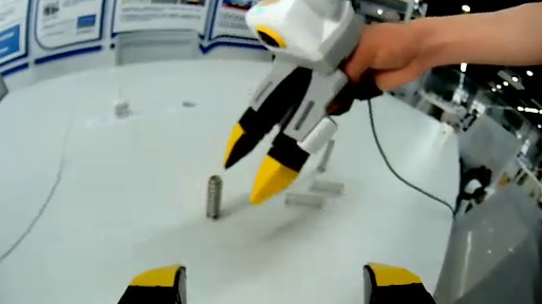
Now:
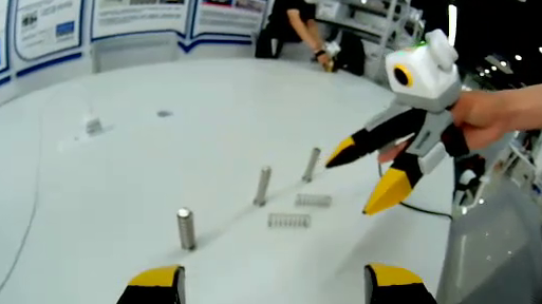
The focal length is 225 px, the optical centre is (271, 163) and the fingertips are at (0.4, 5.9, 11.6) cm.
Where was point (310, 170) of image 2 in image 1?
[324, 161]
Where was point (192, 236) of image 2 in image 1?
[218, 205]
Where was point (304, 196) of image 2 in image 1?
[319, 183]
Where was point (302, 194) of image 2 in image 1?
[317, 181]
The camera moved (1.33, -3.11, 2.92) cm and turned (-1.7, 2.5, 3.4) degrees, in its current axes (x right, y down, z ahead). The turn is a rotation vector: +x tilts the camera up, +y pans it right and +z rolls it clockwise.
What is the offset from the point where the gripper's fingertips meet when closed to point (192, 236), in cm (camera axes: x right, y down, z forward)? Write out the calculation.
Same point in image 1: (218, 205)
Lens distortion: too large to triangulate
Depth: about 20.9 cm
Right of the camera: about -8.0 cm
Down from the camera: about 7.5 cm
Offset = (right, down, depth) - fingertips = (-8.0, 7.5, 20.9) - (0.4, 5.9, 11.6) = (-8.4, 1.6, 9.3) cm
Between the fingers? no
